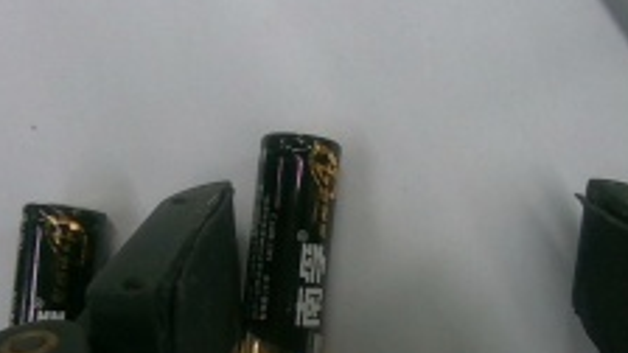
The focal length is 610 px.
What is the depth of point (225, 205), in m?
0.097
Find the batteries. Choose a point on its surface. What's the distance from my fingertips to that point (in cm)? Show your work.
Where the fingertips would meet: at (411, 273), depth ≈ 11.2 cm
Batteries: at (287, 281), depth ≈ 10.0 cm
Forward = object depth - fingertip depth = 10.0 - 11.2 = -1.2 cm
Right of the fingertips ≈ -2.1 cm
Down from the fingertips ≈ 0.1 cm
Distance = √(forward² + right² + down²) = √((-1.2)² + (-2.1)² + 0.1²) = 2.4 cm
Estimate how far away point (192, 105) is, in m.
0.116
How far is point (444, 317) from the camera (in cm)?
10.9
